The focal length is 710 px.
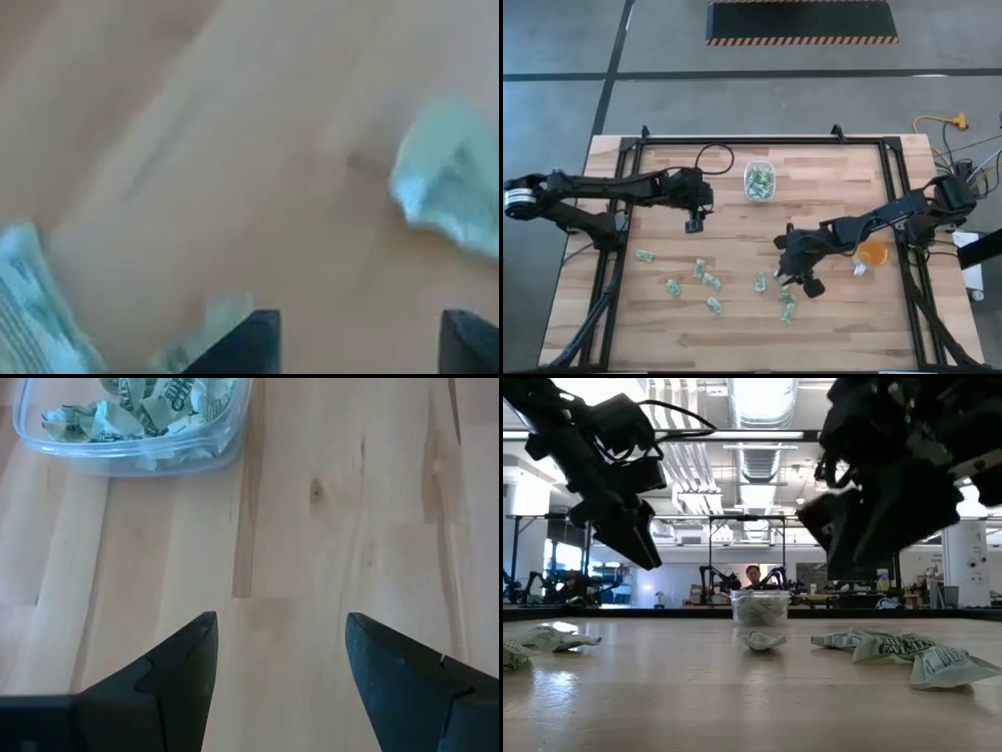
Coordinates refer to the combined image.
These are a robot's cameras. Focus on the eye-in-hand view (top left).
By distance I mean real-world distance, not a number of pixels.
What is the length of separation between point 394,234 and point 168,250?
0.182 feet

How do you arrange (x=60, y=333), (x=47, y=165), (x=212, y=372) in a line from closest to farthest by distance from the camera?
(x=212, y=372) → (x=60, y=333) → (x=47, y=165)

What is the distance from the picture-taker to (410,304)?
0.531ft

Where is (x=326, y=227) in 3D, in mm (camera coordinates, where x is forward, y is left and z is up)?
(174, -19, -10)

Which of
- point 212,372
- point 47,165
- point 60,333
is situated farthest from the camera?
point 47,165

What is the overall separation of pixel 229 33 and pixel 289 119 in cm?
3.4

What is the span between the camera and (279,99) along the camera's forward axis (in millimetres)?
193

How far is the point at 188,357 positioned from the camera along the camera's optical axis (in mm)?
158

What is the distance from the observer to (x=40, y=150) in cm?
19.8

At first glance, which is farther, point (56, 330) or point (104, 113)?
point (104, 113)

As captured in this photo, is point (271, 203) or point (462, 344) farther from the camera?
point (271, 203)

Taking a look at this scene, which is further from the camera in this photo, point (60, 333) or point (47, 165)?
point (47, 165)

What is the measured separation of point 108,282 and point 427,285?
0.08m

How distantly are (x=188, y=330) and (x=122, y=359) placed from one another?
0.054 ft

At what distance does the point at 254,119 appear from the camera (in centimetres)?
19.2

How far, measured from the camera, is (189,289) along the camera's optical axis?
17.3cm

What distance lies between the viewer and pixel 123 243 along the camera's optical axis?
0.594ft

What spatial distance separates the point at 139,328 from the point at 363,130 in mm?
75

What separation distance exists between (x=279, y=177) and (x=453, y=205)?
44mm

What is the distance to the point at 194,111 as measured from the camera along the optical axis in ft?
0.64

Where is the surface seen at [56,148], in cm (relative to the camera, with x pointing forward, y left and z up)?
(19.7, 5.1, 1.0)

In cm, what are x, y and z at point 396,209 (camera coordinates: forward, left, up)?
(17.3, -3.6, -0.6)

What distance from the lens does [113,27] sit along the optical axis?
21.4cm
